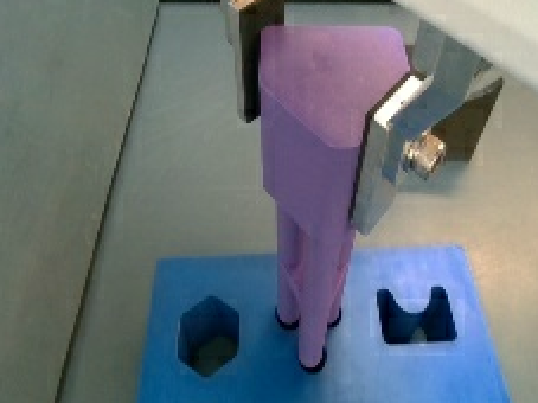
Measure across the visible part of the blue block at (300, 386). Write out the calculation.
Actual size ~ 22.5 cm
Edges: (141, 386), (503, 386)
Apparent size = 503 - 141 = 362 px
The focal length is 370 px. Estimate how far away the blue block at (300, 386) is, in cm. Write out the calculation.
Depth = focal length * actual size / apparent size = 370 * 22.5 / 362 = 23.0 cm
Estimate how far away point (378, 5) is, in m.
0.519
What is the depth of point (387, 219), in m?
0.350
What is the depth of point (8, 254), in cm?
25.9
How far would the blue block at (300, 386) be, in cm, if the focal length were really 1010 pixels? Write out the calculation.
Depth = focal length * actual size / apparent size = 1010 * 22.5 / 362 = 62.8 cm
